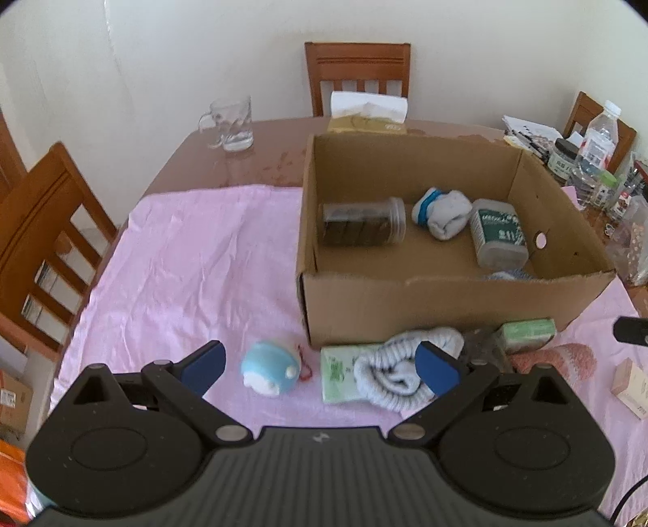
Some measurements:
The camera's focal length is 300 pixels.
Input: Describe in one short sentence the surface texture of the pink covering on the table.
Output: It is creased and wrinkled all over.
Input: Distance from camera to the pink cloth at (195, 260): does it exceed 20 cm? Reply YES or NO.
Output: YES
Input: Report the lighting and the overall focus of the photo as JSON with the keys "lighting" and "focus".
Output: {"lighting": "bright and even", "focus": "mostly sharp"}
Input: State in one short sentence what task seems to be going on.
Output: A gripper seems to be sorting small household items into or out of a cardboard box.
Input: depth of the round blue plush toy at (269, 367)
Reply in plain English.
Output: The range from the camera to the round blue plush toy at (269, 367) is 21.3 cm.
